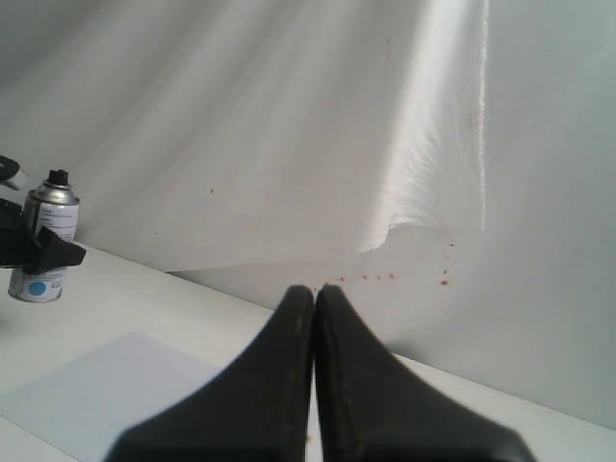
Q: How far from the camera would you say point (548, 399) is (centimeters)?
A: around 70.2 centimeters
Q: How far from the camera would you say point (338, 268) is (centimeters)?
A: around 78.2 centimeters
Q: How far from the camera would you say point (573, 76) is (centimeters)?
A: around 60.5 centimeters
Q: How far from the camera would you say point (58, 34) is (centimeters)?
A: around 91.6 centimeters
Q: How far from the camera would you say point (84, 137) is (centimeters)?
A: around 93.9 centimeters
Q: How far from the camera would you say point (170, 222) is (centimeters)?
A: around 89.3 centimeters
